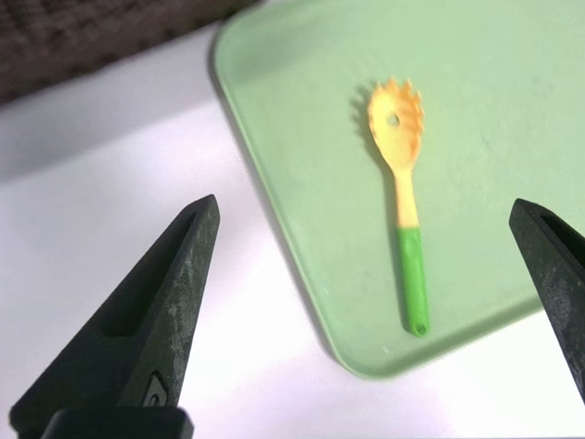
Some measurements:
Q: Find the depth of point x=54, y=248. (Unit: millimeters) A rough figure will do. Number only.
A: 296
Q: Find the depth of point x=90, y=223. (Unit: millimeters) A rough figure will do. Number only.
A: 295
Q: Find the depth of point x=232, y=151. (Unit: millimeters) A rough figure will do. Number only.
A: 292
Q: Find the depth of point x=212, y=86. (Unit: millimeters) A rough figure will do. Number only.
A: 294
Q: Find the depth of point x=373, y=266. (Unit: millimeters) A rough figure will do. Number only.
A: 283
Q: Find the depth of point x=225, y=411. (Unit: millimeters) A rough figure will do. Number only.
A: 287
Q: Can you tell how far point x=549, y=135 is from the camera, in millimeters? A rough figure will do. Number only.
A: 280
